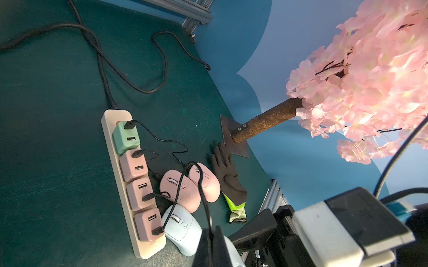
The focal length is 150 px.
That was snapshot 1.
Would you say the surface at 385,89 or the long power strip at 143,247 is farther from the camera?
the long power strip at 143,247
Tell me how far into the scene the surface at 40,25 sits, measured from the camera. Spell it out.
twenty-six centimetres
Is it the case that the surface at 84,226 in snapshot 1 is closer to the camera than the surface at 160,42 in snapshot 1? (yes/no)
yes
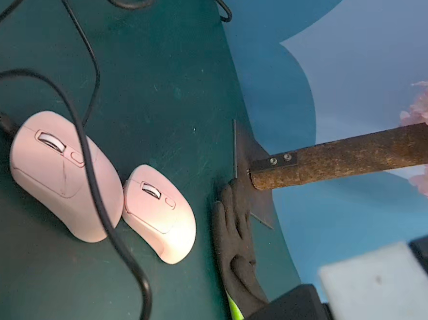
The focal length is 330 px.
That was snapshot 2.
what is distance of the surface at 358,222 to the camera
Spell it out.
sixty-five centimetres
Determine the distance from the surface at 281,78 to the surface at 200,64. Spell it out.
twenty-one centimetres
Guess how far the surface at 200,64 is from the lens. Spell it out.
forty-eight centimetres
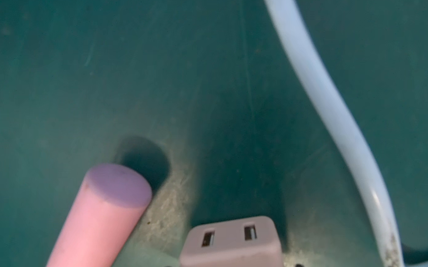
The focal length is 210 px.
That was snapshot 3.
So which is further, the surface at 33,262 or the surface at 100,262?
the surface at 33,262
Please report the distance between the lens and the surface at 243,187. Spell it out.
nine centimetres
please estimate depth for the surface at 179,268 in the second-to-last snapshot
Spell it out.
thirty-five centimetres
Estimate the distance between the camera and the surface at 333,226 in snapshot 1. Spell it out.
nine centimetres
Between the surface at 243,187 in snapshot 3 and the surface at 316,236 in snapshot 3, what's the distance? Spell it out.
four centimetres
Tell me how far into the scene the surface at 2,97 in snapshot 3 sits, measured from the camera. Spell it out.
ten centimetres
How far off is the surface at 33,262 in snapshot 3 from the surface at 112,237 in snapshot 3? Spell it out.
seven centimetres
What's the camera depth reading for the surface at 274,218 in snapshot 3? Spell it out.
nine centimetres
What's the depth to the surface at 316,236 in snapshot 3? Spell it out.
nine centimetres
